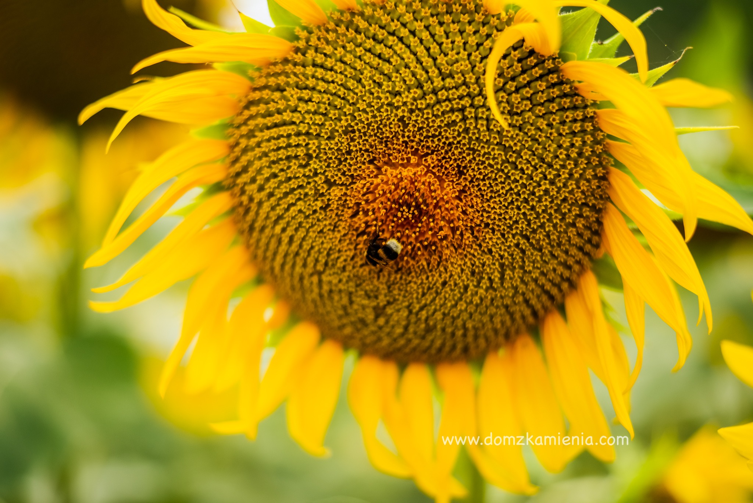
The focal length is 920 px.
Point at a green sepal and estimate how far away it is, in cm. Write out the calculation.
Location: (615, 40)
Opposite edges: (589, 58), (660, 7)
Apparent size = sqrt((660 - 589)^2 + (58 - 7)^2) = 87 px
Actual size: about 3.5 cm
Distance from the camera = focal length * actual size / apparent size = 920 * 3.5 / 87 = 37.0 cm
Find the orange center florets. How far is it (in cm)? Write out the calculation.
Location: (413, 209)
Opposite edges: (352, 187), (473, 231)
Apparent size = sqrt((473 - 352)^2 + (231 - 187)^2) = 129 px
Actual size: about 5.6 cm
Distance from the camera = focal length * actual size / apparent size = 920 * 5.6 / 129 = 39.9 cm
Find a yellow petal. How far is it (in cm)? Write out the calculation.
Location: (640, 126)
Opposite edges: (587, 61), (696, 222)
Apparent size = sqrt((696 - 587)^2 + (222 - 61)^2) = 194 px
Actual size: about 7.5 cm
Distance from the camera = focal length * actual size / apparent size = 920 * 7.5 / 194 = 35.6 cm
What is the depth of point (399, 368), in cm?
48.6
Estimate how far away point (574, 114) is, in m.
0.382
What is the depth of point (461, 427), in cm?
46.6
